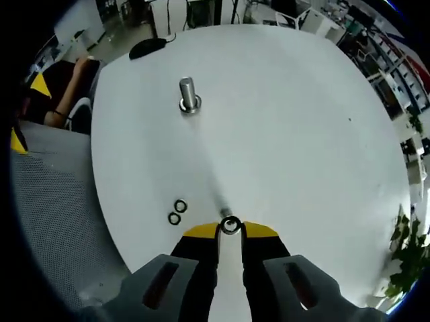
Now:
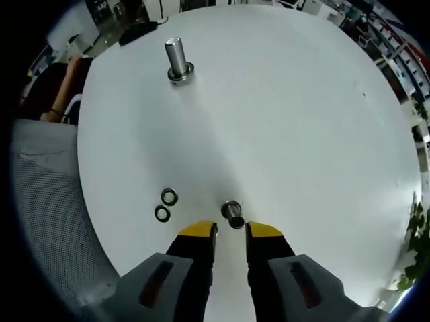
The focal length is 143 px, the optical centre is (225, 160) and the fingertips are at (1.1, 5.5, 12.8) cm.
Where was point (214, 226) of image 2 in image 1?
[219, 227]
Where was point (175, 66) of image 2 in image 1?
[186, 100]
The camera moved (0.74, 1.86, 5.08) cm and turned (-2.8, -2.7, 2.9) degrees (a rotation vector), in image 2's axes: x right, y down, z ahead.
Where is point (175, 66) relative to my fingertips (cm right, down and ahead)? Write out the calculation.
Match in image 1: (186, 100)
Lens distortion: too large to triangulate
Estimated depth ≈ 13.3 cm
Right of the camera ≈ -5.9 cm
Down from the camera ≈ -11.1 cm
Offset = (right, down, depth) - fingertips = (-5.9, -11.1, 13.3) - (1.1, 5.5, 12.8) = (-7.0, -16.6, 0.5) cm
Between the fingers? no
